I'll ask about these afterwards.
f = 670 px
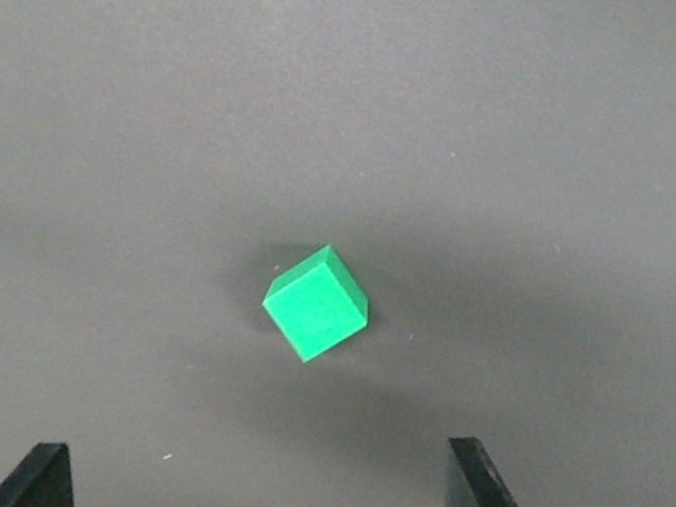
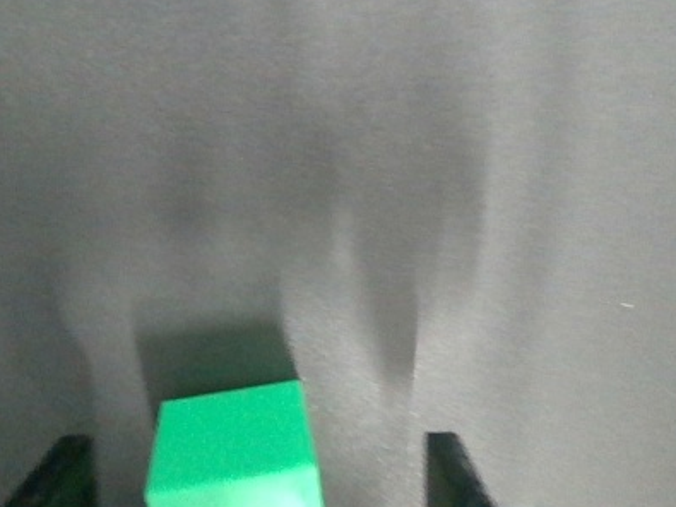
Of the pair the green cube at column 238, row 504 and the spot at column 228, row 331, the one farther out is the spot at column 228, row 331.
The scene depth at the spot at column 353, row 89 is 143 millimetres.
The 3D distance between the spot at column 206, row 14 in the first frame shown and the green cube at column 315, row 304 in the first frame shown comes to 143 millimetres.
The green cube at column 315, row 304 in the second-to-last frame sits 303 millimetres from the camera.
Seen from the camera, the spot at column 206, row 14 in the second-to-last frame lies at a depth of 302 millimetres.
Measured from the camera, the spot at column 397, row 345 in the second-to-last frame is 338 millimetres away.
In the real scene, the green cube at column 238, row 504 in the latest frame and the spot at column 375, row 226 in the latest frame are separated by 66 millimetres, point to point.
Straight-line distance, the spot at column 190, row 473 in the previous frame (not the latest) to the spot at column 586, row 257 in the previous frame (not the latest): 234 millimetres.
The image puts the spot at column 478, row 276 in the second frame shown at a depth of 161 millimetres.
